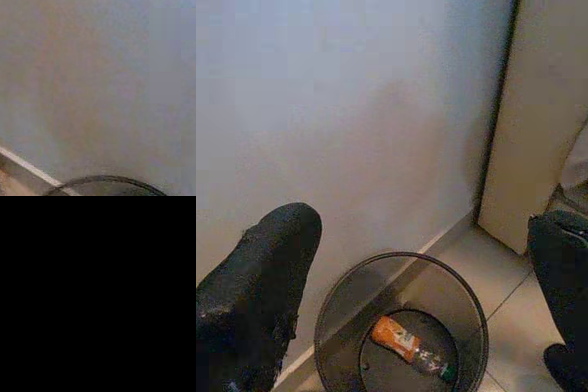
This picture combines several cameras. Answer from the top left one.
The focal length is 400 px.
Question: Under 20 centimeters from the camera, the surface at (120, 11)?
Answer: No.

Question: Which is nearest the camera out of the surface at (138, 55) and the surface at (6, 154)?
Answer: The surface at (138, 55).

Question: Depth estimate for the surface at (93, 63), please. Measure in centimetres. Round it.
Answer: 49 centimeters.

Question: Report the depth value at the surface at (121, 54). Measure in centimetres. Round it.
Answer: 45 centimeters.

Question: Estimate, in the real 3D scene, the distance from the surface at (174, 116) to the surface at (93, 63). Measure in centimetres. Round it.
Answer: 11 centimeters.

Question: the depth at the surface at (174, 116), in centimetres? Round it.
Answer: 45 centimeters.

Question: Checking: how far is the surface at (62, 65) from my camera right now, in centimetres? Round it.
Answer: 53 centimeters.

